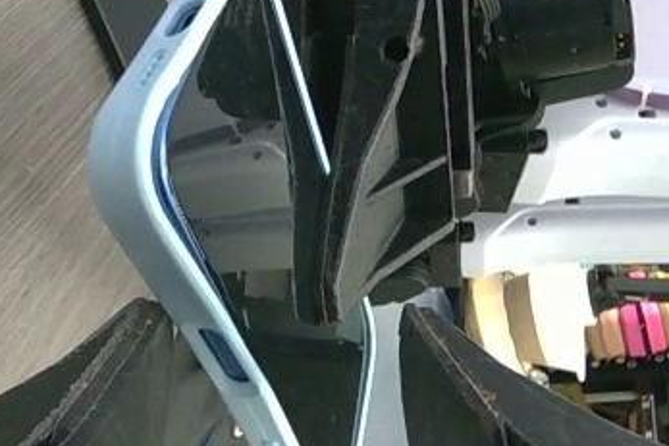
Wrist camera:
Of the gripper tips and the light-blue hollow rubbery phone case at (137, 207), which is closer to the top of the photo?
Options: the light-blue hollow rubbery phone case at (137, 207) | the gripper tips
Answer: the light-blue hollow rubbery phone case at (137, 207)
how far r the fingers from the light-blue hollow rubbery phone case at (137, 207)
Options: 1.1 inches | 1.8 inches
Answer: 1.8 inches
